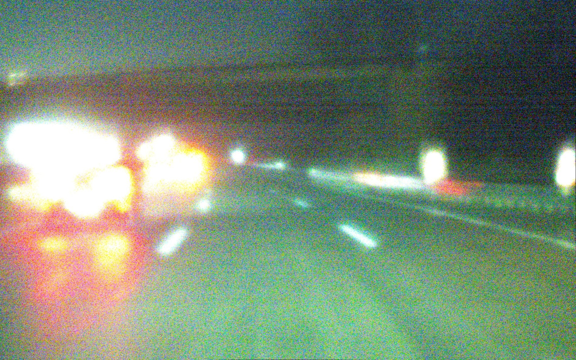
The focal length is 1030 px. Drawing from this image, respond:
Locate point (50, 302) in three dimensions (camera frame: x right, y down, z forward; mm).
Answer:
(-2552, 1363, 11141)

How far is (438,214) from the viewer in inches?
1663

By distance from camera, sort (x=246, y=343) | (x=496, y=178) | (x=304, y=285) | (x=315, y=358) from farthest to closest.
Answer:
(x=496, y=178) > (x=304, y=285) > (x=246, y=343) > (x=315, y=358)

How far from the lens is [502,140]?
46.5m

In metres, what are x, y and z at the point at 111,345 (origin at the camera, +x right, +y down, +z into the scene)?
(-1.48, 1.43, 8.72)

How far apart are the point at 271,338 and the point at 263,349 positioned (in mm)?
588

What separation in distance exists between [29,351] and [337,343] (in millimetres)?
2577

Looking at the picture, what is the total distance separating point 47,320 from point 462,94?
48850mm

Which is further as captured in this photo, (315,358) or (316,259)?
(316,259)

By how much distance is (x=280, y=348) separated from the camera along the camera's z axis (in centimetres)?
849

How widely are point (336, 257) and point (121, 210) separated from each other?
6.27 m

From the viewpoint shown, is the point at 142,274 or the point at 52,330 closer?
the point at 52,330

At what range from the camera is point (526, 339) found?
901cm

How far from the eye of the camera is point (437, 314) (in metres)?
10.6

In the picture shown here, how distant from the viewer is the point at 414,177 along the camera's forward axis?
139 feet

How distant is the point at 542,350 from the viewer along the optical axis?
325 inches

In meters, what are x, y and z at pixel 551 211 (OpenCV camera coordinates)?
(7.64, 1.02, 29.57)

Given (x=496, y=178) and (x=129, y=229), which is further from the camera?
(x=496, y=178)

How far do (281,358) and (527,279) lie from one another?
641cm

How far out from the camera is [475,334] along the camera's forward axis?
30.2ft

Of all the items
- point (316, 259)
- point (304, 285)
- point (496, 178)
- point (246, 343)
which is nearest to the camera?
point (246, 343)

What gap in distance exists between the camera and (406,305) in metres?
11.2

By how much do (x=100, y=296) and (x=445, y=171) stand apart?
31.5 m
